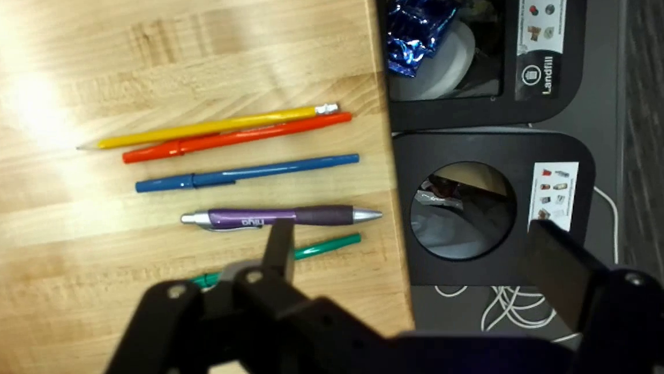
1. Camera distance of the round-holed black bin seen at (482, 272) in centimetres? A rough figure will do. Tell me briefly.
Maybe 86 cm.
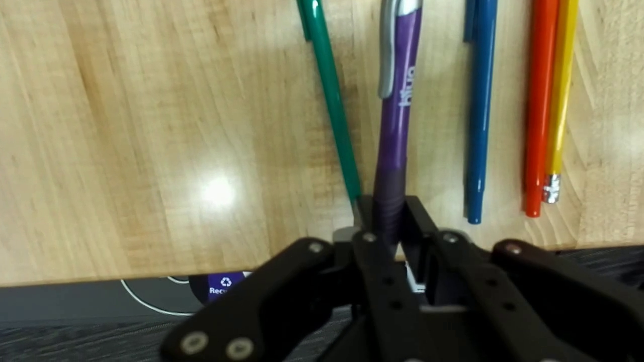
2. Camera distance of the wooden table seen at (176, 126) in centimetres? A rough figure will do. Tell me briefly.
Maybe 18 cm.
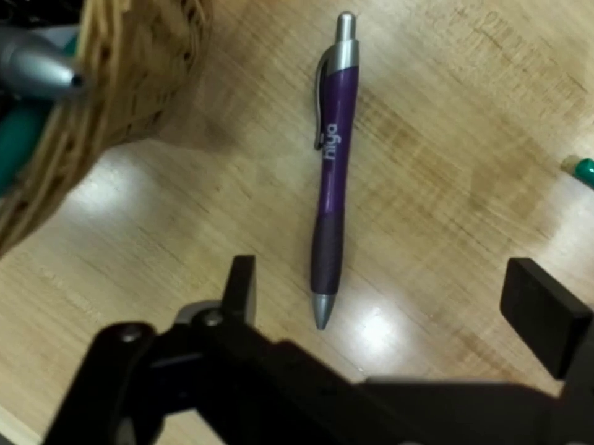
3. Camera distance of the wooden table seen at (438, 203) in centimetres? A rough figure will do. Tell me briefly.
Maybe 20 cm.
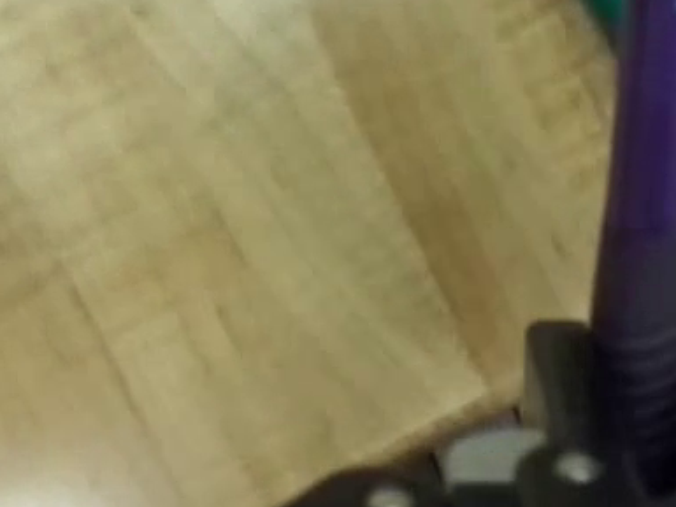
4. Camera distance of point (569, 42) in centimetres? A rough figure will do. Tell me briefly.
Maybe 21 cm.
